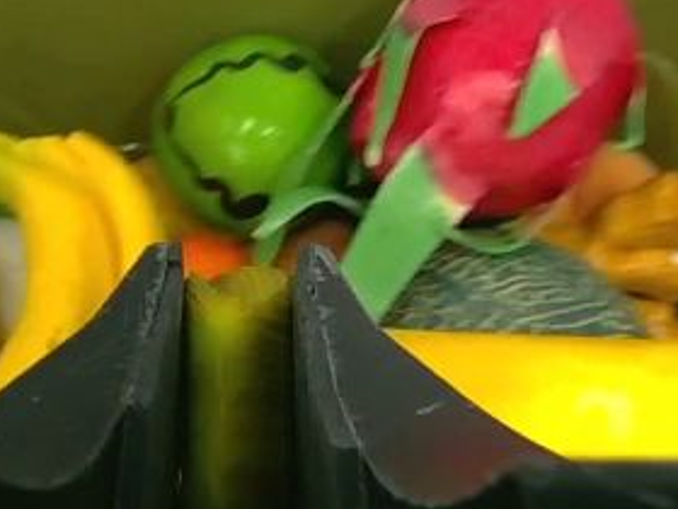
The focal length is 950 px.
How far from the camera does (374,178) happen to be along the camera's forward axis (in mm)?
344

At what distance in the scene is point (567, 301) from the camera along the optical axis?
0.329 m

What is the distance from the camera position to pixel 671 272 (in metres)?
0.391

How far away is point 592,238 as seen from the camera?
39.8 centimetres

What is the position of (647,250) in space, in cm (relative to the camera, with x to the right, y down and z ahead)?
(12.1, -0.3, 39.3)

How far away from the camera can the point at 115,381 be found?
9.2cm

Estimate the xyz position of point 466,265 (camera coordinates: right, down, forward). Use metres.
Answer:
(0.043, 0.003, 0.334)

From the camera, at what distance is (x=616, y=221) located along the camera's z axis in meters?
0.391

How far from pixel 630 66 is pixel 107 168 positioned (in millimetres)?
188

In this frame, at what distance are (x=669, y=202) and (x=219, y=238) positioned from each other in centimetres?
17.4

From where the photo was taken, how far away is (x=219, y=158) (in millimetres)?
357

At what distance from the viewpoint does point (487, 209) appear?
34.2 cm

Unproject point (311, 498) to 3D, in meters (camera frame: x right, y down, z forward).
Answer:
(-0.003, 0.025, 0.100)

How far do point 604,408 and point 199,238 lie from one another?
0.638 ft

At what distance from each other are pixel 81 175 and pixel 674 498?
0.945ft

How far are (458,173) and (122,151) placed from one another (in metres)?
0.189

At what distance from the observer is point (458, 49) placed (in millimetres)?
324

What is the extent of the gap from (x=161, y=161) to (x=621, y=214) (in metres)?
0.184
